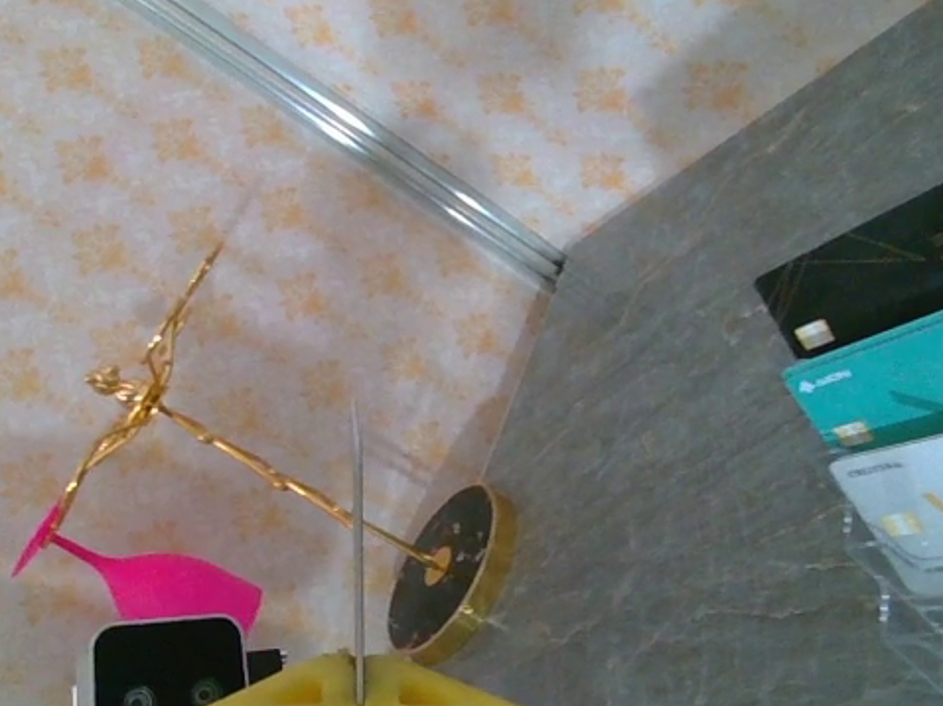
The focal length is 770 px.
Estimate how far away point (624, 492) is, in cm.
49.5
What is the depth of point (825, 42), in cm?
54.7
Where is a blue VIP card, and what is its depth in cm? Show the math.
Location: (916, 381)
Edge pixels: (886, 332), (924, 436)
Span in pixels = √((924 − 886)² + (436 − 332)²) = 111 px
Physical span ≈ 3.6 cm
Distance = focal length × physical span ÷ span in pixels = 770 × 3.6 ÷ 111 = 25.0 cm
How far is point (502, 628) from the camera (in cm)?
54.1
